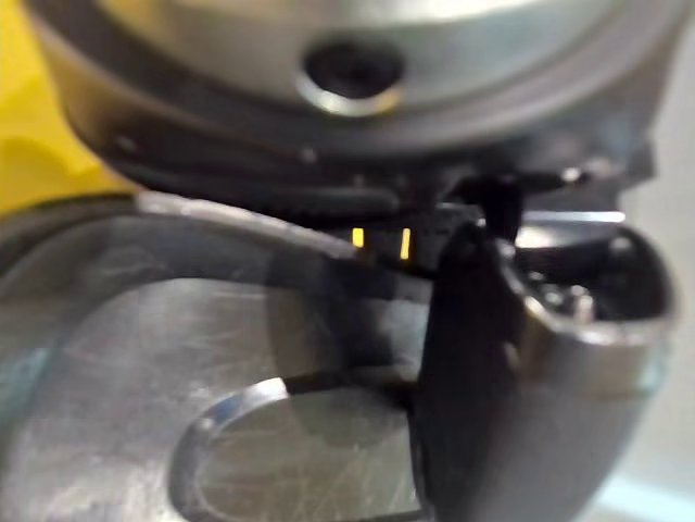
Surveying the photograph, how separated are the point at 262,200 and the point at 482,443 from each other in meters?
0.059

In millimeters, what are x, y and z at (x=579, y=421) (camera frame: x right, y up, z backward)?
(31, -20, -45)

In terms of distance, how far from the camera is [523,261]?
49mm

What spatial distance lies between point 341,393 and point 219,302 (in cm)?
4.0

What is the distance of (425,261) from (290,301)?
0.036 m

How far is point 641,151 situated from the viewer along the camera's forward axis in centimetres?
5.7

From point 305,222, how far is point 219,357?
4.3 centimetres

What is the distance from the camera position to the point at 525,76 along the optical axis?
4.4 cm

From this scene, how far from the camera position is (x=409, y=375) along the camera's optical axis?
8.9 cm

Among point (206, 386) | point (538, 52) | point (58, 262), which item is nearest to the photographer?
point (538, 52)

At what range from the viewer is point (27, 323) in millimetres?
67

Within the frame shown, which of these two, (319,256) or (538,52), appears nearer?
(538,52)

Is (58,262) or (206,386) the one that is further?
(206,386)

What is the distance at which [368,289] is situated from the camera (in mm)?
83

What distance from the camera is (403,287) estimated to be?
8.3 centimetres

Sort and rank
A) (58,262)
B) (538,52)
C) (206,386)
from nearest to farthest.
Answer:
(538,52) → (58,262) → (206,386)

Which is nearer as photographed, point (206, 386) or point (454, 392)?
point (454, 392)

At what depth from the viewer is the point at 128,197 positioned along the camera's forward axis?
0.211 ft

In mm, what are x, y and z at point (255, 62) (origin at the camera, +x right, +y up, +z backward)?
(-14, 28, -42)

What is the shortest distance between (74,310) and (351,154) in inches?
2.82

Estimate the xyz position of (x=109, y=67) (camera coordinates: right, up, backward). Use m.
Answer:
(-0.030, 0.025, -0.037)

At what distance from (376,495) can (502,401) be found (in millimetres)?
64

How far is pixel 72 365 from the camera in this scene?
2.97 inches
